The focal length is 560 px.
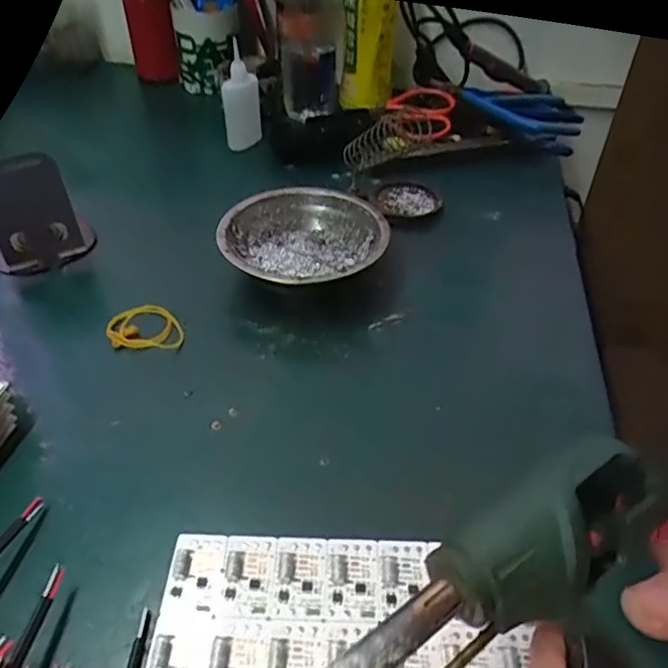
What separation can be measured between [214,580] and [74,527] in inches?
3.17

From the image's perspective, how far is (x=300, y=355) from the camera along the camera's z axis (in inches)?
15.42

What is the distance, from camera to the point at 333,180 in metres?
0.555

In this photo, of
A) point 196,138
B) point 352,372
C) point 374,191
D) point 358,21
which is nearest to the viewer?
point 352,372

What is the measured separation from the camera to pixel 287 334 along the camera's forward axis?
0.401 metres

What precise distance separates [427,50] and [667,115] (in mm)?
283

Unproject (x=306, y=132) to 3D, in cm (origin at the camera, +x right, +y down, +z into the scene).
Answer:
(-2.8, -20.8, 58.4)

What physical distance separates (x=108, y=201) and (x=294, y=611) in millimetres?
728

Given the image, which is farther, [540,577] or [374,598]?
[374,598]

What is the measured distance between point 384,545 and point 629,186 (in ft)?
1.627

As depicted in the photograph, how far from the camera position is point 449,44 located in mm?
561

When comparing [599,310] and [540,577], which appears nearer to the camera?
[540,577]

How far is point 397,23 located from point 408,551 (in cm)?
54.8

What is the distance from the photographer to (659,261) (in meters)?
0.777

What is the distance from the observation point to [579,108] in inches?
20.36

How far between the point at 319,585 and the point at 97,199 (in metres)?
0.730

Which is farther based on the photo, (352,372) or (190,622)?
(352,372)

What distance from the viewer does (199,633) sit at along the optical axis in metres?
0.256

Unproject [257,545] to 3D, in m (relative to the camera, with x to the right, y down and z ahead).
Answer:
(-0.039, 0.107, 0.287)

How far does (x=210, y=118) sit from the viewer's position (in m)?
0.704

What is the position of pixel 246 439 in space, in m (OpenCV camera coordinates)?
(-0.053, 0.064, 0.341)

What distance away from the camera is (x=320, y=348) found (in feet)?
1.294

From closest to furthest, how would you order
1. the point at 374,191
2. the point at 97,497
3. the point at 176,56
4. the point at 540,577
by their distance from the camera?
the point at 540,577 → the point at 97,497 → the point at 374,191 → the point at 176,56
